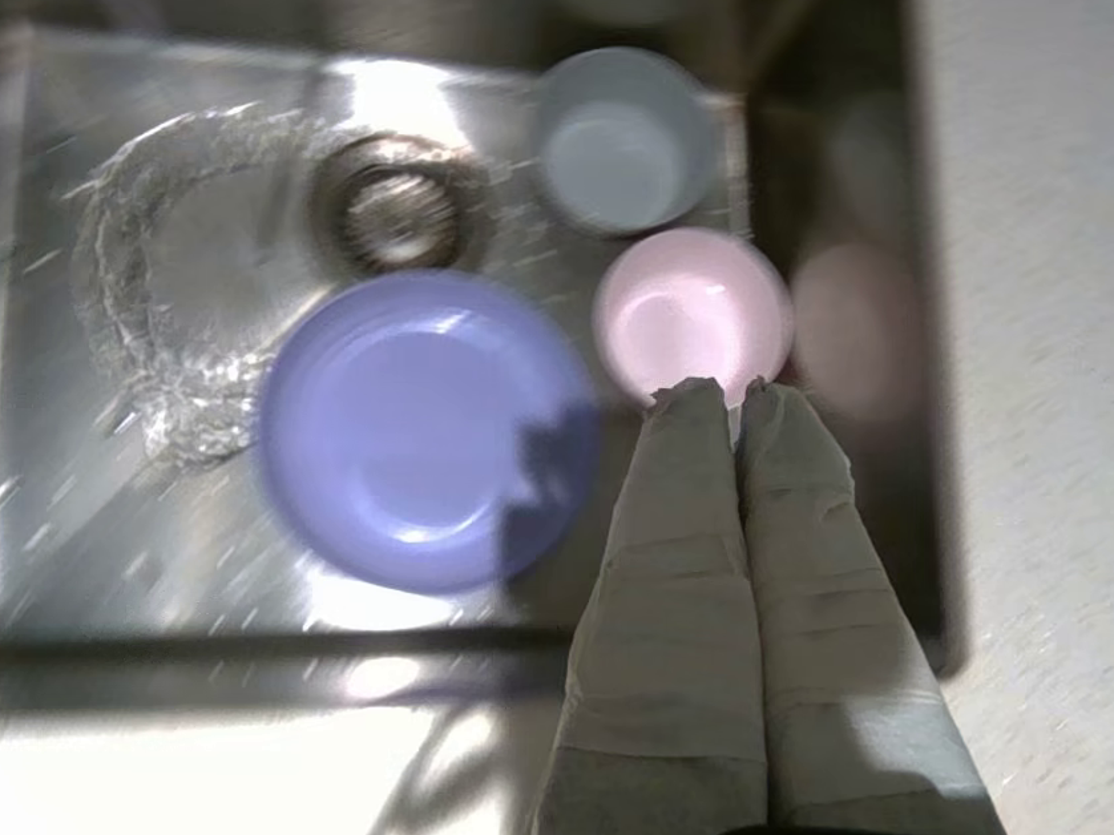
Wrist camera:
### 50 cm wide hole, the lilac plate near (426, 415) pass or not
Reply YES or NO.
YES

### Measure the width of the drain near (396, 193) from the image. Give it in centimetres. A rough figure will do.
Something like 11 cm.

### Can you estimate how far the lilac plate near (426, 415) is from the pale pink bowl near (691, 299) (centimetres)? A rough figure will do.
~19 cm

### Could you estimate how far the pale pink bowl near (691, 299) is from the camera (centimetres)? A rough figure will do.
The camera is 57 cm from the pale pink bowl near (691, 299).

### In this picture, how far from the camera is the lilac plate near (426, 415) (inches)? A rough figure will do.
Depth: 21 in.

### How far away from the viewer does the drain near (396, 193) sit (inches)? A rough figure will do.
It's roughly 22 in from the lens.

